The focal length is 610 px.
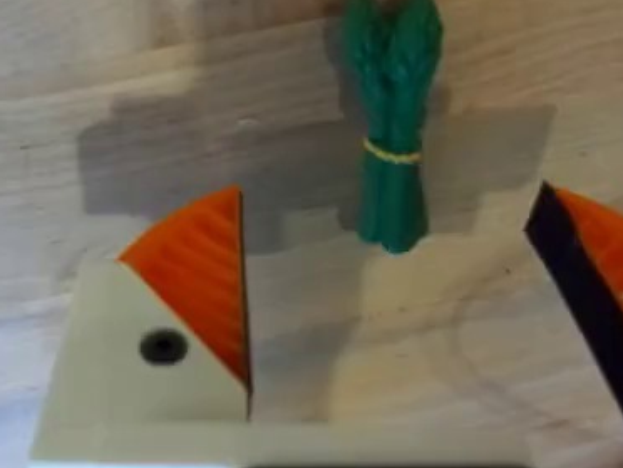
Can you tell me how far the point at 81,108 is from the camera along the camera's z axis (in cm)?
14.6

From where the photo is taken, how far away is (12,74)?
5.39 inches

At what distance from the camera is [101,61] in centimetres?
14.1

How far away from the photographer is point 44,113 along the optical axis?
0.144m
